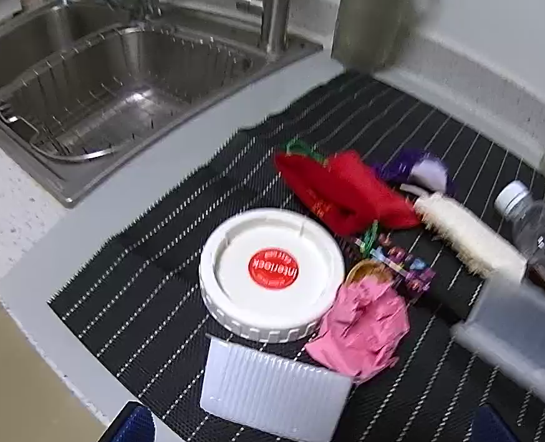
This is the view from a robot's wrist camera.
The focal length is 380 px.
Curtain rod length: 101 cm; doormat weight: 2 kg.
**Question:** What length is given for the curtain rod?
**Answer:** 101 cm

**Question:** What's the camera depth reading for the ribbed white container at x=274, y=391?
**Answer:** ~169 millimeters

**Question:** Depth reading at the point at x=17, y=278?
**Answer:** ~253 millimeters

**Question:** Checking: how far is the spot at pixel x=519, y=202 from my camera right now?
**Answer:** ~282 millimeters

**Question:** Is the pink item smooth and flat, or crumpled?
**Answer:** The pink item is crumpled into a loose ball.

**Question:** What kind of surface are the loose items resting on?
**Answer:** They are on a black mat with white stitched-looking stripes, laid on a countertop.

**Question:** Tell me the distance from the camera to the round white lid at x=271, y=273.
**Answer:** ~250 millimeters

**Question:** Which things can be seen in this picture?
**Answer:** A sink, striped mat, round white lid, pink crumpled paper, ribbed white object, red fabric item, fuzzy white object and bottle.

